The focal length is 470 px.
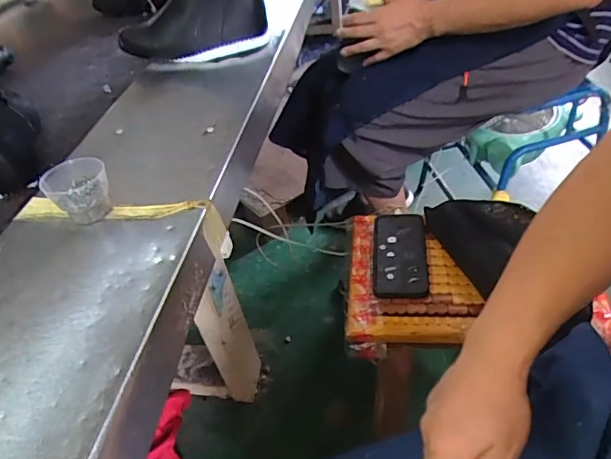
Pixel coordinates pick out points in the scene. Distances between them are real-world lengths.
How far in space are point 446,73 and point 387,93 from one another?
112 mm

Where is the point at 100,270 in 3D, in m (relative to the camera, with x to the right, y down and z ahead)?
(-0.193, 0.039, 0.440)

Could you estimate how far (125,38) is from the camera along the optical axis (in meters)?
0.765

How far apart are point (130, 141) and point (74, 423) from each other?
1.301 feet

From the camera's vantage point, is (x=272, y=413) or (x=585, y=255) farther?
(x=272, y=413)

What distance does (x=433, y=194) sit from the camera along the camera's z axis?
1398mm

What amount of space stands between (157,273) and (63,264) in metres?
0.101

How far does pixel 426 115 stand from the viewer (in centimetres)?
93.2

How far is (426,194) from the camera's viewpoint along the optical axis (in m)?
1.396

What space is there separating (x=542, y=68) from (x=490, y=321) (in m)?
0.687

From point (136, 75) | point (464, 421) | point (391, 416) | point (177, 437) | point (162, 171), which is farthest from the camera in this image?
point (177, 437)

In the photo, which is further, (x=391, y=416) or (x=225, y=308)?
(x=225, y=308)

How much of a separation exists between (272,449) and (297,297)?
1.334 feet

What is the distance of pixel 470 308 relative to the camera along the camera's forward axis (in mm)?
641

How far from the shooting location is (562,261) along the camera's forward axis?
370mm

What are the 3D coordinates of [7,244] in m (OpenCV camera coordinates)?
(-0.310, 0.015, 0.487)

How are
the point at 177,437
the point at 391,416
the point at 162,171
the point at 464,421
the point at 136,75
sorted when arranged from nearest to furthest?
1. the point at 464,421
2. the point at 162,171
3. the point at 391,416
4. the point at 136,75
5. the point at 177,437

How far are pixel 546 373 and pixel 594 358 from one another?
0.047 metres

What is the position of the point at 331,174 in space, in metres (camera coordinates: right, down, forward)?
(0.057, -0.119, 1.019)

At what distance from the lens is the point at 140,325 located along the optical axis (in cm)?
38.7

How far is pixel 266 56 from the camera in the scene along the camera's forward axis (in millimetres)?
794

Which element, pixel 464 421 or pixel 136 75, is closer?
pixel 464 421

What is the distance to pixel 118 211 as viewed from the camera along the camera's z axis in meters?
0.501
